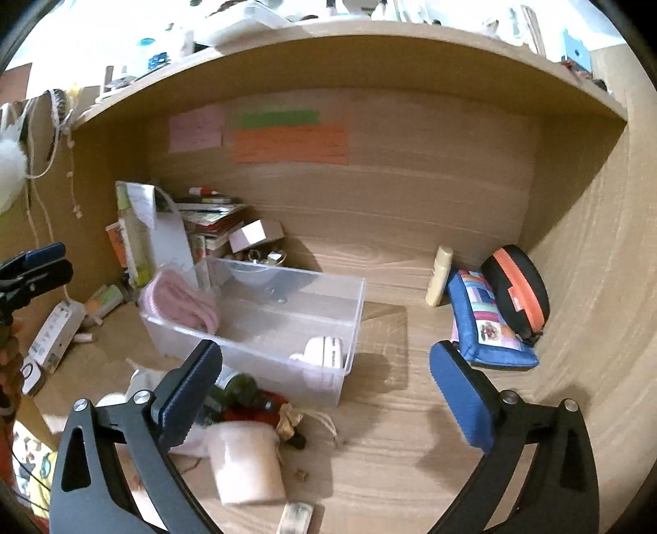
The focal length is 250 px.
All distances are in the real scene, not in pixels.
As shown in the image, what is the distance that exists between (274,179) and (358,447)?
416mm

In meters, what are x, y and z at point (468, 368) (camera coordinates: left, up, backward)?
(-0.053, -0.035, -0.078)

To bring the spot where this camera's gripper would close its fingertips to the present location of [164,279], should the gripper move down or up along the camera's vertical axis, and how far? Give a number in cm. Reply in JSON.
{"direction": "up", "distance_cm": 2.9}

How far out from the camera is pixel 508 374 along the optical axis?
10.34 inches

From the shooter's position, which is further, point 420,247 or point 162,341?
point 420,247

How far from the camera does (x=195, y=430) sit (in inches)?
7.05

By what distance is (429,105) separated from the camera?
29.6cm

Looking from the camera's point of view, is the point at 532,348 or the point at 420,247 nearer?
the point at 532,348

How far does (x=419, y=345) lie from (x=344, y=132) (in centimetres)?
33.8

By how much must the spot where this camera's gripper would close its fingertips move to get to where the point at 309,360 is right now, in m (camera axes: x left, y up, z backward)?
(0.016, -0.047, -0.104)

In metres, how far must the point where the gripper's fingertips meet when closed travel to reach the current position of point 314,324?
0.243

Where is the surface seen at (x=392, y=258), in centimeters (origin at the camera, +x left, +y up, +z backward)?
(-11.9, 2.5, -43.7)

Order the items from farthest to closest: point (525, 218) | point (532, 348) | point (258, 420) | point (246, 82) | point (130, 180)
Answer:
point (130, 180) > point (525, 218) > point (246, 82) > point (532, 348) > point (258, 420)

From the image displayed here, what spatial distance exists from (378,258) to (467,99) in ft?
1.040

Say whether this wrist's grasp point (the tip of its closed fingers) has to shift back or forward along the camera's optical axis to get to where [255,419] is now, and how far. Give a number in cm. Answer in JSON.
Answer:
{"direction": "forward", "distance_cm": 6.4}

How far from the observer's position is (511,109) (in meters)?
0.249

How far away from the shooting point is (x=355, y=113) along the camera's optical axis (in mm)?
333

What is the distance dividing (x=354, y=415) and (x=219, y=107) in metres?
0.528

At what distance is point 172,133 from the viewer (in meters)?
0.408

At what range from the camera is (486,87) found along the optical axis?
7.63 inches

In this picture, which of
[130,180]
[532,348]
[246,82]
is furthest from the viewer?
[130,180]

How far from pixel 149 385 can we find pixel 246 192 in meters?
0.365

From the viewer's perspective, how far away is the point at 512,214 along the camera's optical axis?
333 mm

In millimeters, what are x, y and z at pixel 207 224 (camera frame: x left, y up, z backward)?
(182, 75, -357)

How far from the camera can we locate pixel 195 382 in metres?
0.079

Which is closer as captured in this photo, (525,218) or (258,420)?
(258,420)

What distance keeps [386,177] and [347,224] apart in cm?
10.6
